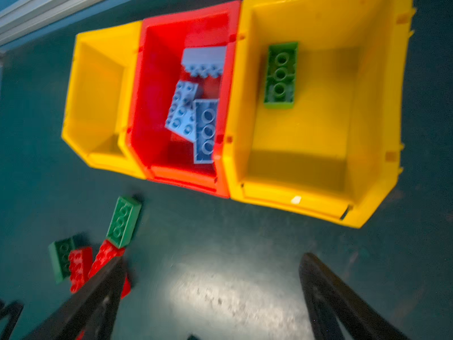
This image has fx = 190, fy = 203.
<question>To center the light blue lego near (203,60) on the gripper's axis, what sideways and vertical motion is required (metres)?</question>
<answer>In the gripper's frame, pointing the fingers straight at the light blue lego near (203,60) calls for a shift of 0.002 m to the right and 0.083 m up.</answer>
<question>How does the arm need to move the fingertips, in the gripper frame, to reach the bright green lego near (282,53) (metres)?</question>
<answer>Should be 0.086 m to the right, 0.090 m up and 0.166 m forward.</answer>
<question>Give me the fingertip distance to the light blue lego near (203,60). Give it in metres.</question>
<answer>0.215 m away.</answer>
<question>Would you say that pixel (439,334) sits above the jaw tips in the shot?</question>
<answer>No.</answer>
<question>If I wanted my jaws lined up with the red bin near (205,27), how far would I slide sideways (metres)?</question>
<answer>Roughly 0.004 m to the right for the red bin.</answer>
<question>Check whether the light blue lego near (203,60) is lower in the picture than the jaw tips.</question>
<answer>No.</answer>
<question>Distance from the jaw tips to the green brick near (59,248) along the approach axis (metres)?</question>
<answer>Around 0.177 m to go.</answer>
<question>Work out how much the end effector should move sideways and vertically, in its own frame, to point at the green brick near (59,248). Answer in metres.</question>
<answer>The sideways and vertical offset from the gripper's axis to the green brick near (59,248) is 0.254 m to the left and 0.198 m down.</answer>
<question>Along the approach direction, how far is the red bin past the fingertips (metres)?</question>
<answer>0.177 m more.</answer>
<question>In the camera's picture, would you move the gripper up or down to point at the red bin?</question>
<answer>Up from the camera's view.</answer>
